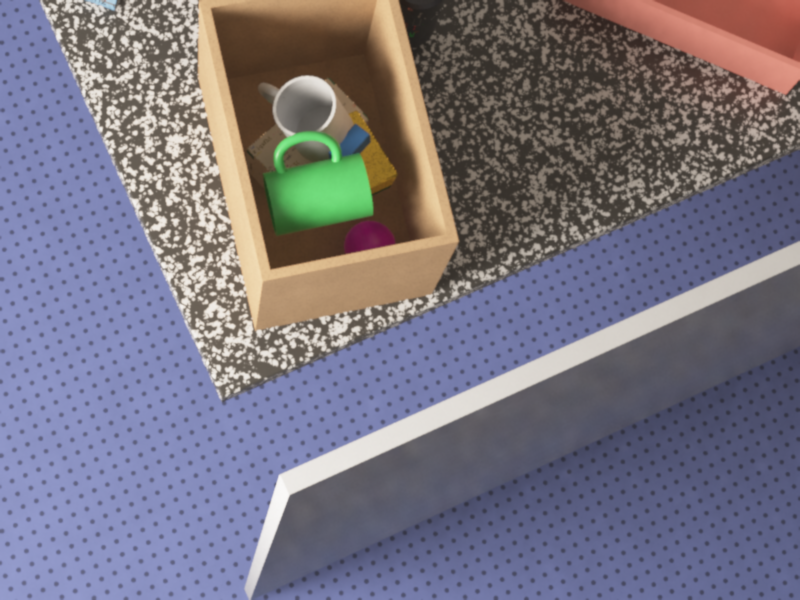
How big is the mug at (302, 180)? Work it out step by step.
Physical size: about 10.2 cm
Opposite edges: (265, 189), (364, 167)
Apparent size = sqrt((364 - 265)^2 + (189 - 167)^2) = 101 px
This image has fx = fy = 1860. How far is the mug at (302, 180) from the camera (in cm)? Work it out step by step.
Depth = focal length * physical size / apparent size = 1860 * 10.2 / 101 = 187.8 cm
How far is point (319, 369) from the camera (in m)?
2.929
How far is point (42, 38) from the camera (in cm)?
300.9
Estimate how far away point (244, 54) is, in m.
2.032
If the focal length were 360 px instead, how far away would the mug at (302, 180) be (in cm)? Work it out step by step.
Depth = focal length * physical size / apparent size = 360 * 10.2 / 101 = 36.4 cm
